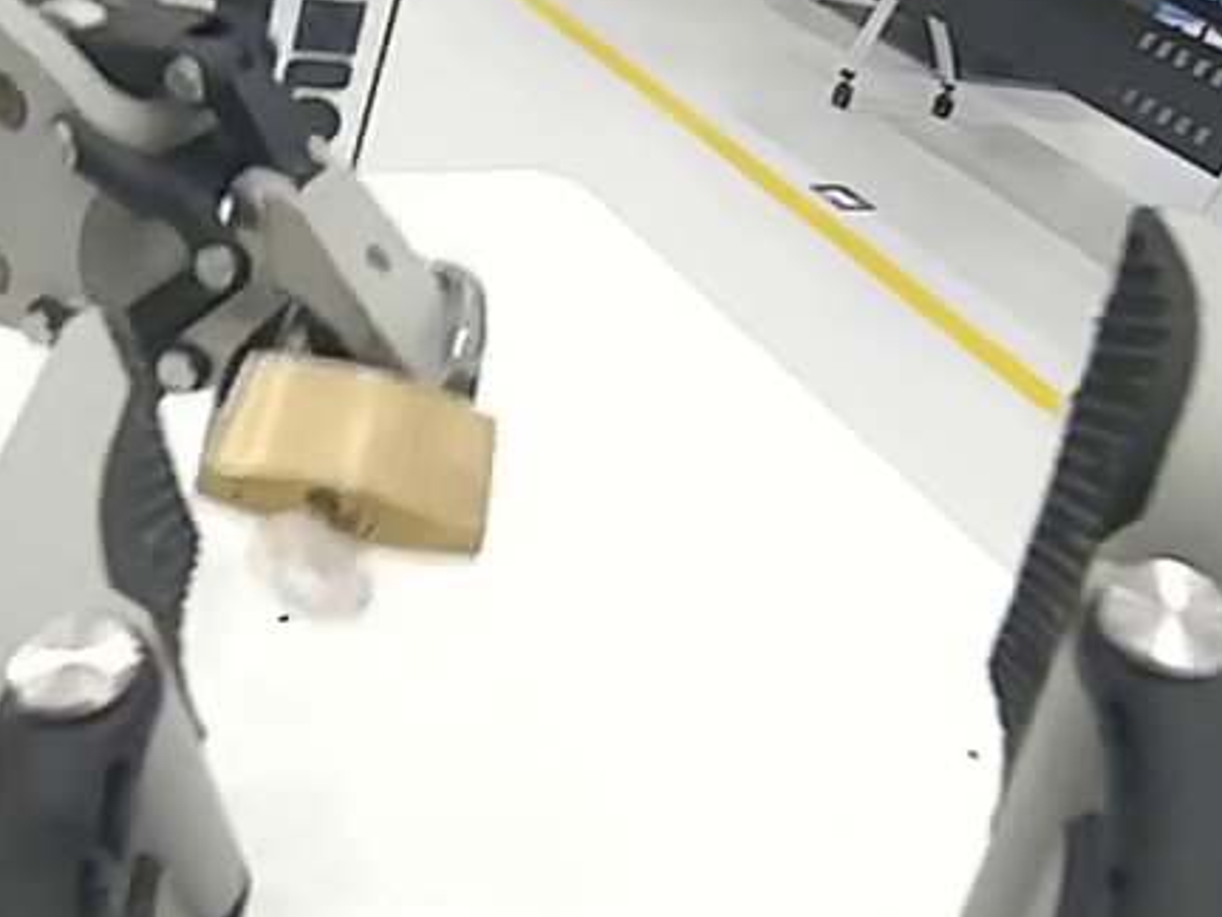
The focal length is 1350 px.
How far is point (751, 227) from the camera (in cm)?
282.3
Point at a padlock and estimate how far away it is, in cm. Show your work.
Location: (349, 459)
Edge pixels: (332, 531), (378, 368)
Size in the image = sqrt((378 - 332)**2 + (531 - 368)**2) = 169 px
Real size ~ 2.7 cm
Depth = focal length * real size / size in the image = 1350 * 2.7 / 169 = 21.6 cm
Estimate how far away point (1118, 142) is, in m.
4.146
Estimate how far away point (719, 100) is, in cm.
353.9
